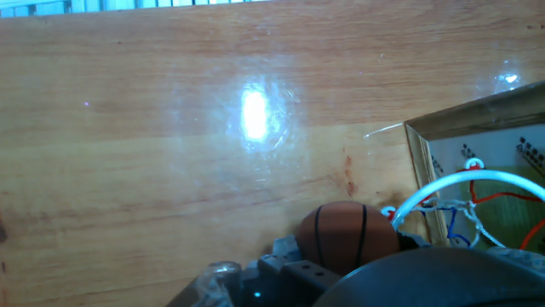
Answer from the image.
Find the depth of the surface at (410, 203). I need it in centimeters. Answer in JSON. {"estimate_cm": 24.3}
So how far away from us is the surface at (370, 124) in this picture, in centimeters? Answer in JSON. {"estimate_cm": 49.3}
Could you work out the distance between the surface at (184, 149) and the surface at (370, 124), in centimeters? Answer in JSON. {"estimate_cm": 23.9}
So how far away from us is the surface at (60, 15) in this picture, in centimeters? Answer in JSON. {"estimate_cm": 48.5}
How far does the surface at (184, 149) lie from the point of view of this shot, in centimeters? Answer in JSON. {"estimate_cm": 48.7}
